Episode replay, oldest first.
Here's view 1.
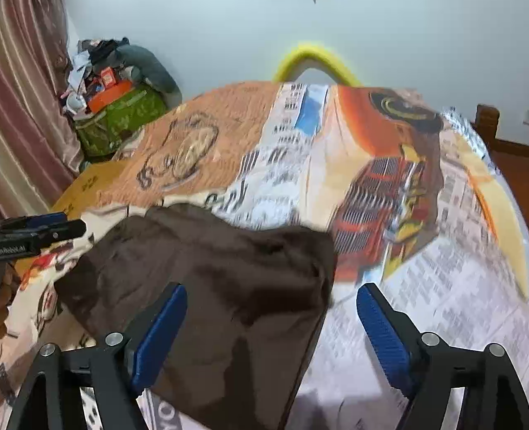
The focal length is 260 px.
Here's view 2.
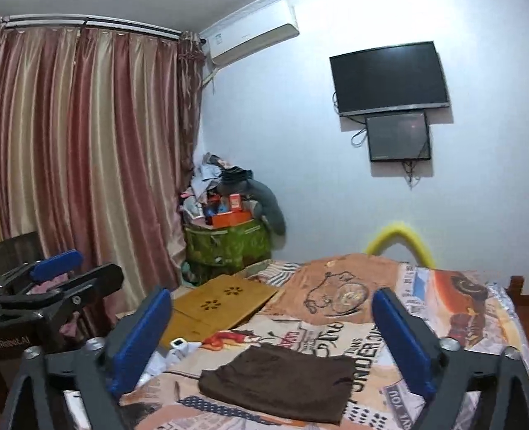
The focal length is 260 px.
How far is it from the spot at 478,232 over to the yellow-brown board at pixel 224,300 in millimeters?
Straight line: 1520 mm.
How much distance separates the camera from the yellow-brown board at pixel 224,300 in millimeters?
Somewhere near 973 mm.
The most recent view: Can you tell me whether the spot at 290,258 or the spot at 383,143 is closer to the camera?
The spot at 383,143.
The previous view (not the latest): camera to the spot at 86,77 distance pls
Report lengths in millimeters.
It's 1285 mm away.
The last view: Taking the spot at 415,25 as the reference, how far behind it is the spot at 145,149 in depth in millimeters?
723 mm.
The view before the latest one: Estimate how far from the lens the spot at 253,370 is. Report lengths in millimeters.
About 143 mm.
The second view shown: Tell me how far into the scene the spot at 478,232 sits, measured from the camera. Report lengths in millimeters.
It's about 1179 mm away.
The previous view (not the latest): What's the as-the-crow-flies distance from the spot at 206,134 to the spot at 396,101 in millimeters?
Around 400 mm, point to point.
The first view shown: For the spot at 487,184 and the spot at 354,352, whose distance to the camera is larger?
The spot at 487,184, by depth.
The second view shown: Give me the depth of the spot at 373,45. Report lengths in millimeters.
Its depth is about 1330 mm.
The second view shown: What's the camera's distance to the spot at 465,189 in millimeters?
Estimated at 1199 mm.
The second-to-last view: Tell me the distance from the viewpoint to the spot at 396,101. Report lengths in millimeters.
I'd say 417 mm.
